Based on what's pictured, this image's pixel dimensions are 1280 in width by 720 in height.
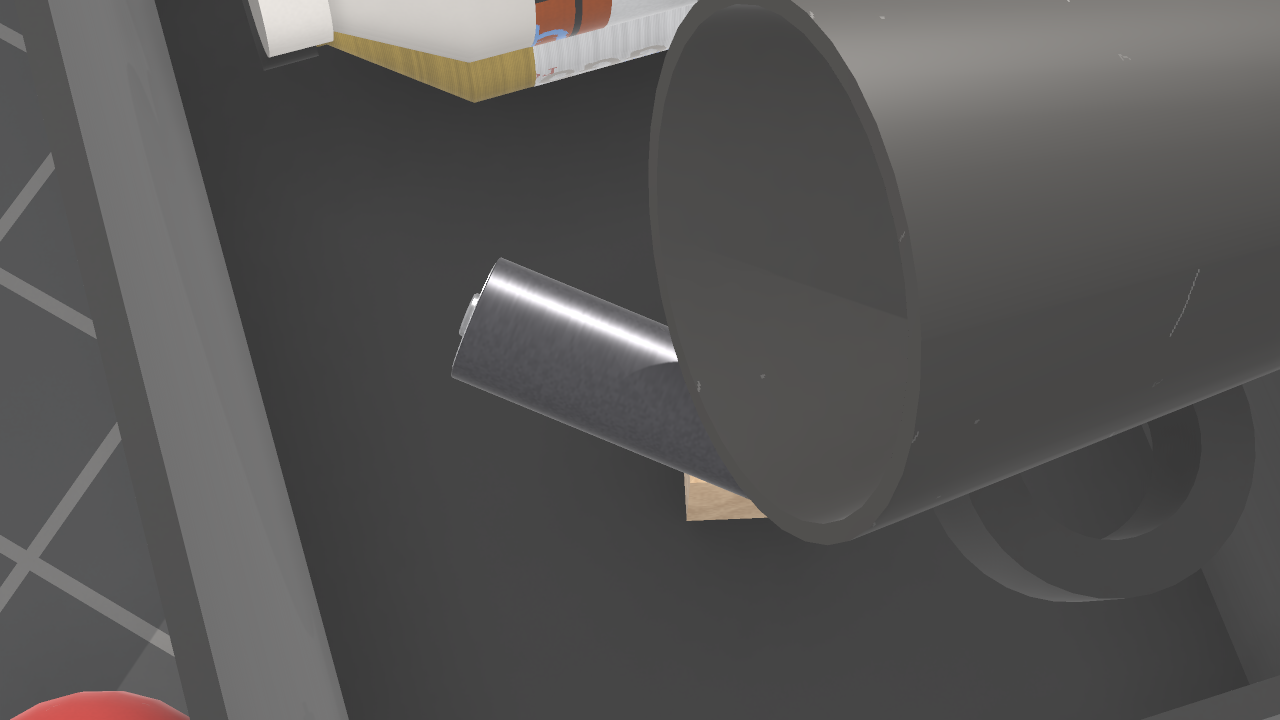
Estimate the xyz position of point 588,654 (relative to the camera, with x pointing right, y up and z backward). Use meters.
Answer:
(-0.011, -0.065, -0.483)

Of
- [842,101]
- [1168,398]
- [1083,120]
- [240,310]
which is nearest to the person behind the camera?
[1083,120]

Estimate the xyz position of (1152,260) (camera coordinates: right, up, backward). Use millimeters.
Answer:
(67, 13, -285)

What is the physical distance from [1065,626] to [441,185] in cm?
17.8

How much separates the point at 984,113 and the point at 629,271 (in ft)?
0.80

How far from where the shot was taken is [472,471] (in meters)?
0.50

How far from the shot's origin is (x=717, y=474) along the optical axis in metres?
0.35

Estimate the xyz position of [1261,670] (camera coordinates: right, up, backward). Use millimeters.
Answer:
(134, -67, -472)

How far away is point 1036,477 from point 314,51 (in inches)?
7.52

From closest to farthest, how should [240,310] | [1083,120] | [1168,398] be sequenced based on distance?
[1083,120]
[1168,398]
[240,310]

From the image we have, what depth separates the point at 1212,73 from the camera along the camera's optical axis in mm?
296

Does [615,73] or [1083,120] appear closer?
[1083,120]

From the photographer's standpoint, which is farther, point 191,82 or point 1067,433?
point 191,82

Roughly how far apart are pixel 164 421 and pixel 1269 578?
0.26 metres

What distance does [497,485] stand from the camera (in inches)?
19.56

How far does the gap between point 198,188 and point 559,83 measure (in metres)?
0.09

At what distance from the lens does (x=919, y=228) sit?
266mm

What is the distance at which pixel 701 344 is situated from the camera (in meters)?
0.33

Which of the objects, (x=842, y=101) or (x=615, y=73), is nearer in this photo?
(x=842, y=101)

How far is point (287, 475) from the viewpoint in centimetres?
49.7

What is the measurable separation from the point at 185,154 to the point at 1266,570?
250 millimetres

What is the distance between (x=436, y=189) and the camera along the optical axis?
52.3cm

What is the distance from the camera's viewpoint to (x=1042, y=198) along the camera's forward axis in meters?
0.28
